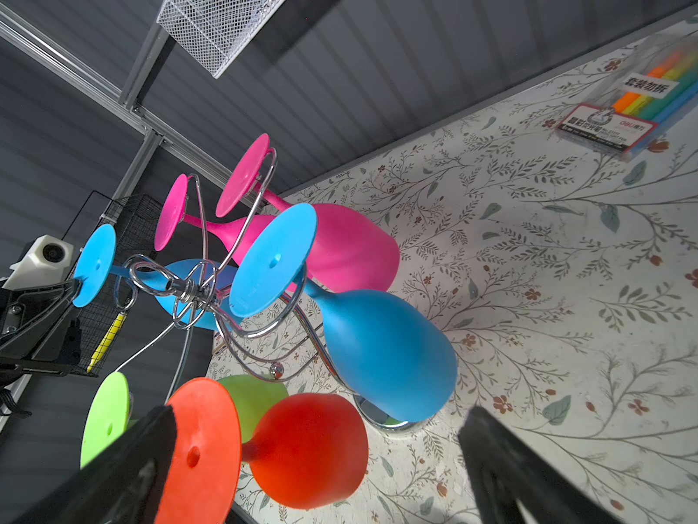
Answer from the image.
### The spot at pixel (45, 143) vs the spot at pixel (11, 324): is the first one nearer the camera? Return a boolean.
False

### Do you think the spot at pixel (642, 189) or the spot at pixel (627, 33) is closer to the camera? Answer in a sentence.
The spot at pixel (642, 189) is nearer the lens.

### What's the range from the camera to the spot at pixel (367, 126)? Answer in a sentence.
It's about 682 mm away.

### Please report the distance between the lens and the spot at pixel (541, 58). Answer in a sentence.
It's roughly 506 mm from the lens.

